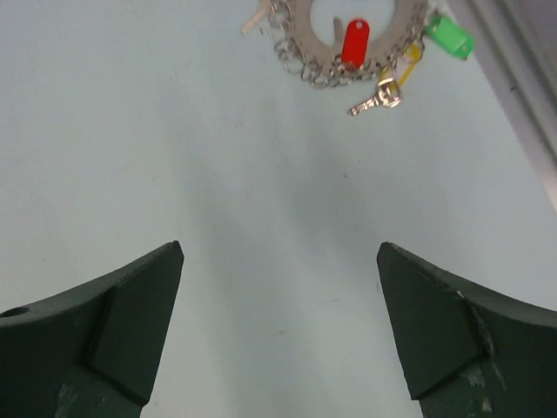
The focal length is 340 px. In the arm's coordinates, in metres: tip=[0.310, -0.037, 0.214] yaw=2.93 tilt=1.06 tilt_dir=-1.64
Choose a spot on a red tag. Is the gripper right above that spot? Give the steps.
Red tag: at (354, 48)
Spot straight below the gripper: (331, 258)
Error right in the picture ~ 0.032 m
Error up in the picture ~ 0.208 m
Picture right, in the arm's axes = (cos(yaw), sin(yaw)) = (cos(2.93), sin(2.93)) = (-0.978, 0.210)
Picture up, in the arm's axes = (-sin(yaw), cos(yaw)) = (-0.210, -0.978)
Move = error right * picture right + error up * picture up = 0.032 * (-0.978, 0.210) + 0.208 * (-0.210, -0.978) = (-0.075, -0.197) m
Goal = tip + move = (0.310, -0.037) + (-0.075, -0.197) = (0.235, -0.234) m
Length of the move = sqrt((-0.075)**2 + (-0.197)**2) = 0.211 m
Lined up (within 0.02 m)? 0.211 >= 0.02, so no
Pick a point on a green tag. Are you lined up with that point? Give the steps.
Green tag: at (444, 30)
Spot straight below the gripper: (331, 258)
Error right in the picture ~ 0.117 m
Error up in the picture ~ 0.214 m
Picture right, in the arm's axes = (cos(yaw), sin(yaw)) = (cos(2.93), sin(2.93)) = (-0.978, 0.210)
Picture up, in the arm's axes = (-sin(yaw), cos(yaw)) = (-0.210, -0.978)
Move = error right * picture right + error up * picture up = 0.117 * (-0.978, 0.210) + 0.214 * (-0.210, -0.978) = (-0.159, -0.185) m
Goal = tip + move = (0.310, -0.037) + (-0.159, -0.185) = (0.151, -0.222) m
Length of the move = sqrt((-0.159)**2 + (-0.185)**2) = 0.244 m
Lined up (within 0.02 m)? 0.244 >= 0.02, so no
